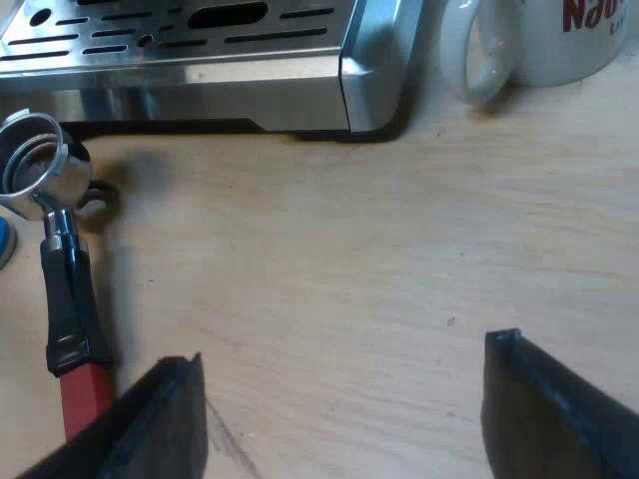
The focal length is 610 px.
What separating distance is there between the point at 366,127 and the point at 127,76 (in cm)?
15.7

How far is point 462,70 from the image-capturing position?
0.304m

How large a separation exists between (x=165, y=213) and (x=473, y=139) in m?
0.196

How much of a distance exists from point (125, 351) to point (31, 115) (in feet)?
0.509

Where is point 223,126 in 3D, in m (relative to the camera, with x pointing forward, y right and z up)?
(0.412, -0.071, 0.084)

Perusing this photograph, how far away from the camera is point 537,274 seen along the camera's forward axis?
0.294 meters

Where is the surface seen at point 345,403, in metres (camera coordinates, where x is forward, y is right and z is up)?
(0.293, 0.008, -0.073)

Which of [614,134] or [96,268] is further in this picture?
[96,268]

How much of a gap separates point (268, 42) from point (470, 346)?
0.204m

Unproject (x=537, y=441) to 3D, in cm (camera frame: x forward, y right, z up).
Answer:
(9.3, 3.2, -2.9)

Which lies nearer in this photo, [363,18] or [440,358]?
[440,358]

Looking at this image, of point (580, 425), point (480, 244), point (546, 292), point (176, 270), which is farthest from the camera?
point (176, 270)

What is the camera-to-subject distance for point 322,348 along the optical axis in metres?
0.311

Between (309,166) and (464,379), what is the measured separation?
0.535ft

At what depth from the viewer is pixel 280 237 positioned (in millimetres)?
354

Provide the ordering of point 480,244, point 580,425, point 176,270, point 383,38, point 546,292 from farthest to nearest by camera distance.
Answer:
1. point 176,270
2. point 383,38
3. point 480,244
4. point 546,292
5. point 580,425

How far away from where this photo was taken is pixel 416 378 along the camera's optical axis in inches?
11.32

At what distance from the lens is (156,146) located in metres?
0.426

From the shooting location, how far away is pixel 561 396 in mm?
87

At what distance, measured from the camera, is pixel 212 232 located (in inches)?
14.66

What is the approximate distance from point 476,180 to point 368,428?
5.65 inches

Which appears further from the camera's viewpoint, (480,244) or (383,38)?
(383,38)

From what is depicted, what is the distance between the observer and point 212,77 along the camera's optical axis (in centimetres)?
36.0
